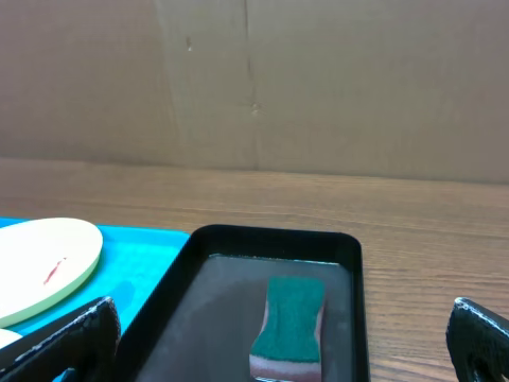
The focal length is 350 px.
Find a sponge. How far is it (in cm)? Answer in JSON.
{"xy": [285, 357], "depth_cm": 25.6}
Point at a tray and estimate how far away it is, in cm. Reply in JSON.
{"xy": [186, 343], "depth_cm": 30.1}
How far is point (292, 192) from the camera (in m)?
0.57
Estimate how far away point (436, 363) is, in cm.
27.9
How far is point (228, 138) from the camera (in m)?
0.64
